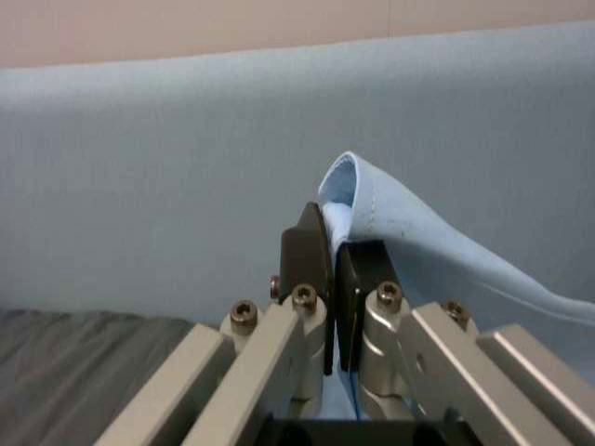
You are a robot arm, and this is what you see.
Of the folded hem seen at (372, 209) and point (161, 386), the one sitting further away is the folded hem seen at (372, 209).
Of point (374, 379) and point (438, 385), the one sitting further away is point (374, 379).
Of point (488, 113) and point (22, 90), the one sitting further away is point (22, 90).
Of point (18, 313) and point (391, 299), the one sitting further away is point (18, 313).
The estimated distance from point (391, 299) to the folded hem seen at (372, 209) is 3.0 centimeters.
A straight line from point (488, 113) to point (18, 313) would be 96.7 centimeters long.
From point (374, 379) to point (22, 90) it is 70.7 centimeters.
